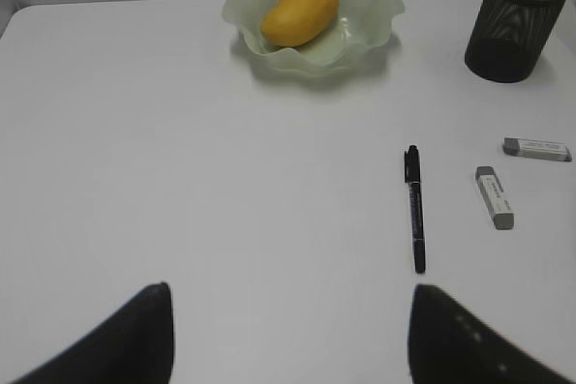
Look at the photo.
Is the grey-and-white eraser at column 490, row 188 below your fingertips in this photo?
no
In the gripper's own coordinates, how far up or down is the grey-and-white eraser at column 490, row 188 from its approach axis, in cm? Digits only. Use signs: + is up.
-8.0
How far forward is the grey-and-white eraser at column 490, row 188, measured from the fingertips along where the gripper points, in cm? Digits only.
31.4
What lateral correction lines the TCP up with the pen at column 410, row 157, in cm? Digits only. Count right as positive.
12.4
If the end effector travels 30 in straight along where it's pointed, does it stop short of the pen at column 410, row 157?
no
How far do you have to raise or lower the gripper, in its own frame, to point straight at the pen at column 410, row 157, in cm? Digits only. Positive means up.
-6.1
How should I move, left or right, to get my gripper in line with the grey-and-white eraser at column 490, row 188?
right
